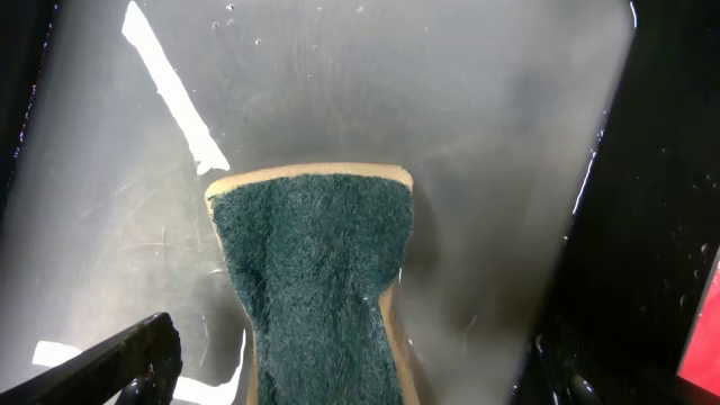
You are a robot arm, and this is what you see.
Query: Seen from my wrist camera, is the green sponge at column 309, row 281 above or below my line, and how far? Report lengths in cm.
Result: 1.6 cm up.
Query: Sideways, where's the green sponge at column 309, row 281 compared to the fingertips? Report lengths in cm.
Result: 1.1 cm to the left.
